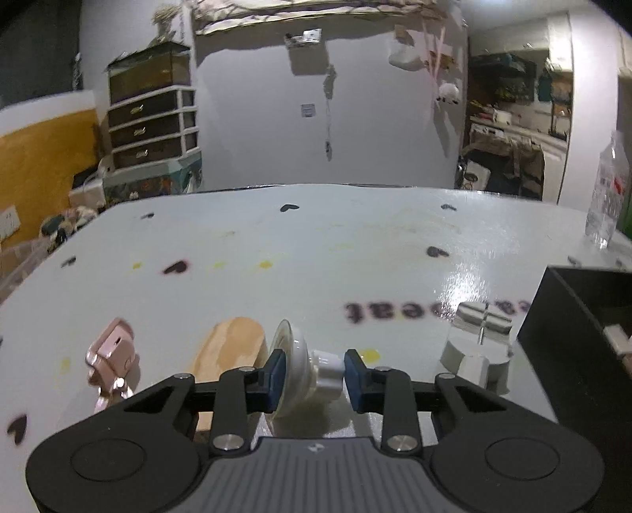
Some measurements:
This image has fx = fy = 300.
[request] Does the gap between the lens and the surface at (362, 205) exceed 300 mm? Write 1 for yes and 0 for no.
[reply] 1
[request] Does the gap between the lens and the surface at (269, 57) exceed 400 mm? Write 1 for yes and 0 for no.
[reply] 1
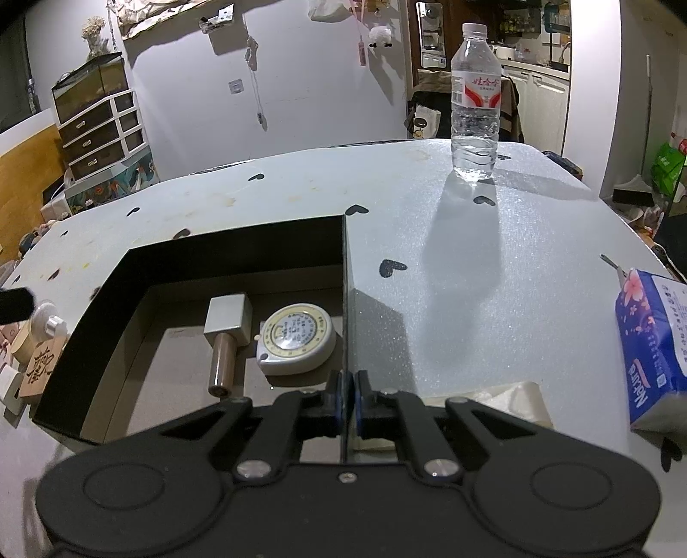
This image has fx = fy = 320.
[request] Does the gap between the lens and the surface at (335, 102) exceed 630 mm? Write 1 for yes and 0 for no.
[reply] 1
[request] Does the gap between the lens and the surface at (110, 357) exceed 300 mm? Write 1 for yes and 0 for no.
[reply] 0
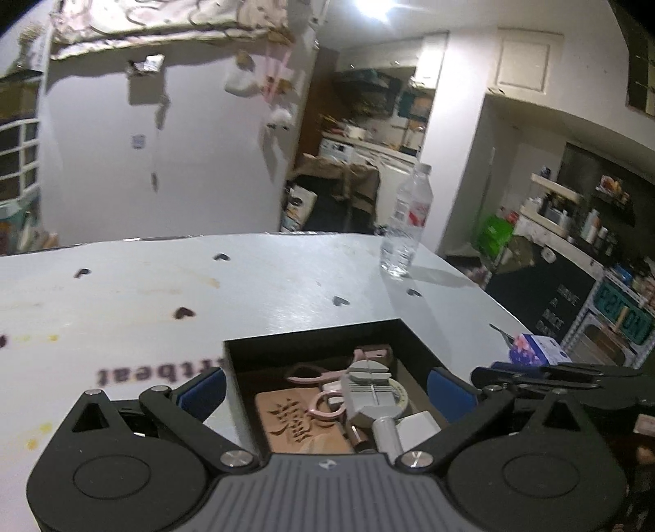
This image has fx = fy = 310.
[request] Does the gap between the lens and the surface at (212, 279) exceed 600 mm? Write 1 for yes and 0 for no.
[reply] 0
[request] Does the gap between the lens and the surface at (334, 228) exceed 600 mm? Write 1 for yes and 0 for no.
[reply] 1
